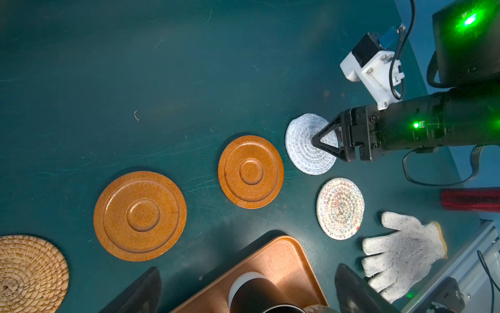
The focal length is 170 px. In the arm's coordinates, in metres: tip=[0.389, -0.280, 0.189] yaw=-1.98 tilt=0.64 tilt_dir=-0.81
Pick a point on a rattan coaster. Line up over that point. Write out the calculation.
Rattan coaster: pixel (40, 266)
Going straight down, the gripper lands at: (212, 221)
Error right in the image ~ -0.197 m
Error up in the image ~ -0.038 m
Image right, in the arm's axes = (cos(yaw), sin(yaw)) = (cos(-1.98), sin(-1.98)) = (-0.398, -0.917)
Image up, in the arm's axes = (-sin(yaw), cos(yaw)) = (0.917, -0.398)
Move = error right * image right + error up * image up = -0.197 * (-0.398, -0.917) + (-0.038) * (0.917, -0.398) = (0.044, 0.196) m
New position = tip + move = (0.389, -0.280) + (0.044, 0.196) = (0.433, -0.084) m
Length of the move = sqrt(0.044**2 + 0.196**2) = 0.201 m
Lined up to begin with (within 0.02 m)? 0.201 >= 0.02, so no
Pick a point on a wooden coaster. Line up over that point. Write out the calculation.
Wooden coaster: pixel (250, 163)
Going straight down, the gripper lands at: (212, 221)
Error right in the image ~ 0.057 m
Error up in the image ~ 0.082 m
Image right, in the arm's axes = (cos(yaw), sin(yaw)) = (cos(-1.98), sin(-1.98)) = (-0.398, -0.917)
Image up, in the arm's axes = (-sin(yaw), cos(yaw)) = (0.917, -0.398)
Move = error right * image right + error up * image up = 0.057 * (-0.398, -0.917) + 0.082 * (0.917, -0.398) = (0.053, -0.085) m
New position = tip + move = (0.389, -0.280) + (0.053, -0.085) = (0.442, -0.365) m
Length of the move = sqrt(0.053**2 + (-0.085)**2) = 0.100 m
Lined up to begin with (within 0.02 m)? 0.100 >= 0.02, so no
